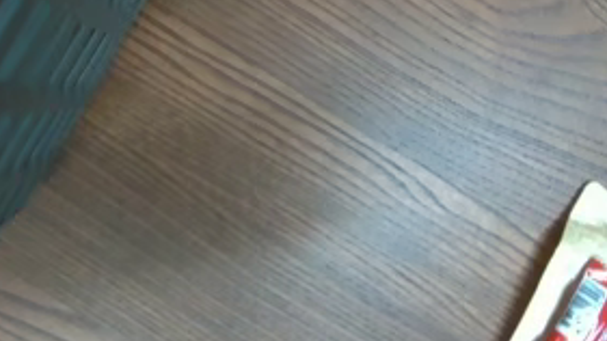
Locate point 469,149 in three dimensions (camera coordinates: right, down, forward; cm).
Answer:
(9.3, -1.2, 38.9)

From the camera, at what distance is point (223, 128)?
38.4 centimetres

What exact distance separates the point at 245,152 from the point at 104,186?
7.8 centimetres

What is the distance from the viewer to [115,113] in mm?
382

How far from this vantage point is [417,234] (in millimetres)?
391

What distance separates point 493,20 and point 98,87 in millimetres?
220

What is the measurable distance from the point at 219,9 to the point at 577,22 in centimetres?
20.2

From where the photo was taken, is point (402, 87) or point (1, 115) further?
point (402, 87)

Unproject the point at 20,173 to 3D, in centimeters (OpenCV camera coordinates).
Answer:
(-12.5, 0.1, 31.7)

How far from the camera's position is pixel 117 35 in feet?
1.143

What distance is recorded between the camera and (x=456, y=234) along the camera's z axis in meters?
0.392

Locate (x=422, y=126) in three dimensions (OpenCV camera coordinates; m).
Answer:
(0.066, -0.025, 0.388)

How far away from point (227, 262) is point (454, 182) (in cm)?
13.2

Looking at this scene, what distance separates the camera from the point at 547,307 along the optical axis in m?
0.382

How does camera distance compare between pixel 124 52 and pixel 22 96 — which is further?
pixel 124 52

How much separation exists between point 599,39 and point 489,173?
10.0 centimetres

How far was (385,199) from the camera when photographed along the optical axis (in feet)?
1.278

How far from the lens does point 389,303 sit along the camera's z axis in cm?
39.3

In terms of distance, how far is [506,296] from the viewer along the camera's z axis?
1.296 ft

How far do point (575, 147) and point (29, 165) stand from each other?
0.287 m

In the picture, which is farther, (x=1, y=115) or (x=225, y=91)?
(x=225, y=91)
